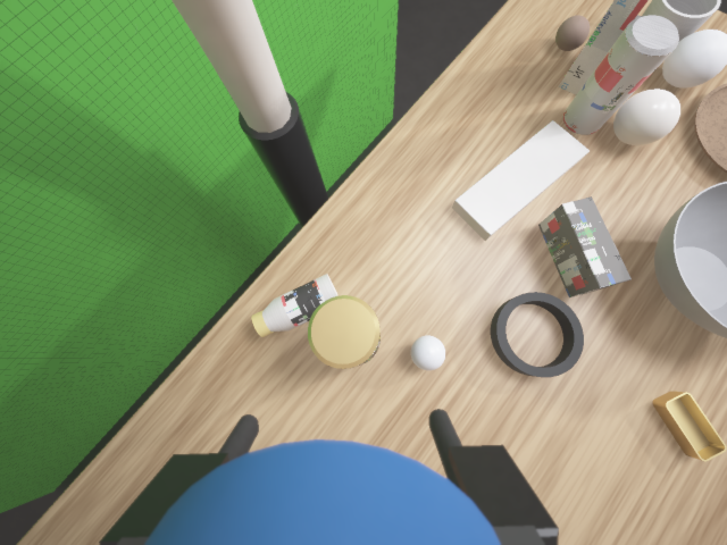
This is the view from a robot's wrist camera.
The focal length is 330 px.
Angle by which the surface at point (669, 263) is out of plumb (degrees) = 9°
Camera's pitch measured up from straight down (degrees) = 15°
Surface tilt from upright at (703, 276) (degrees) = 90°
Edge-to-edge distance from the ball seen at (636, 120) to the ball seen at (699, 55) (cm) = 5.6 centimetres
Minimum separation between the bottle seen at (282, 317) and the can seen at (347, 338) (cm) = 0.9 centimetres
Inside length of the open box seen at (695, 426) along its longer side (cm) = 6.1 centimetres
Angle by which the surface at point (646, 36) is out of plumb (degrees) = 90°
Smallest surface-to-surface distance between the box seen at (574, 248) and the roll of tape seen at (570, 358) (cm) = 2.0 centimetres
